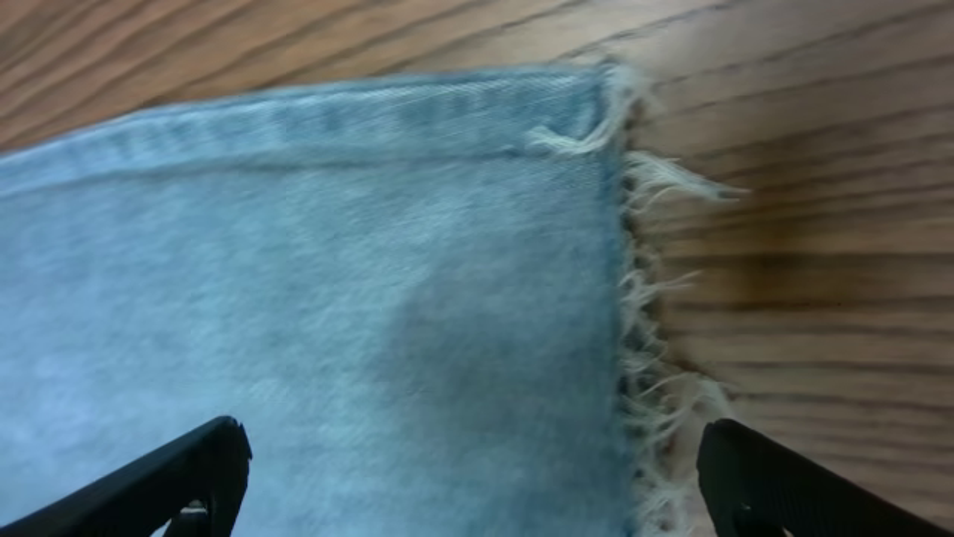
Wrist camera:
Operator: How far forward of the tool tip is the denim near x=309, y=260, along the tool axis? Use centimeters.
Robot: Approx. 6.7 cm.
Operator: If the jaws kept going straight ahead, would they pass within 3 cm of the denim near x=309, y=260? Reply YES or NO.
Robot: NO.
